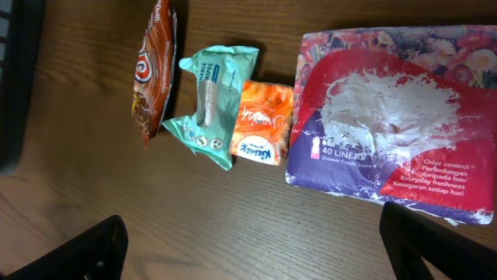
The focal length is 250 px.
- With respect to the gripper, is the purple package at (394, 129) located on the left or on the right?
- Right
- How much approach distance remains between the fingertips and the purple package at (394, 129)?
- 3.1 inches
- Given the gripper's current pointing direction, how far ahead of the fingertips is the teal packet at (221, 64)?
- 7.0 inches
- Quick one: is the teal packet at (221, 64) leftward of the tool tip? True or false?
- True
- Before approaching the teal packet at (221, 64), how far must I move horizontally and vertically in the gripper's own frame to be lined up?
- Left: 1.0 inches, up: 1.4 inches
